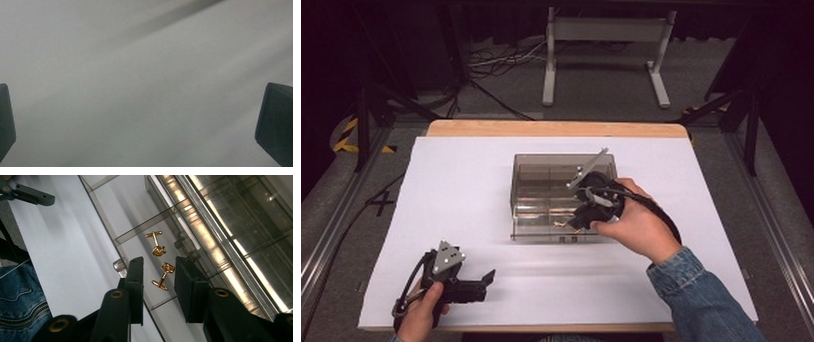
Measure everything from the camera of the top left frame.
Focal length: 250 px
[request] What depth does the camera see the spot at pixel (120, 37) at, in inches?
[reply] 6.1
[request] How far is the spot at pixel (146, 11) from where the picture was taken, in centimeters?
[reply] 17.3
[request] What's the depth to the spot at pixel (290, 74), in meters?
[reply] 0.158
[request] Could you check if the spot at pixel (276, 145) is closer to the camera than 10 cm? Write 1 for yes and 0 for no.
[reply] 1
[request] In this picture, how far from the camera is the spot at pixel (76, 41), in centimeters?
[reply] 14.8
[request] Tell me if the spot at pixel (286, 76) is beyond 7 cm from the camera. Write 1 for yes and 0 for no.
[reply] 1
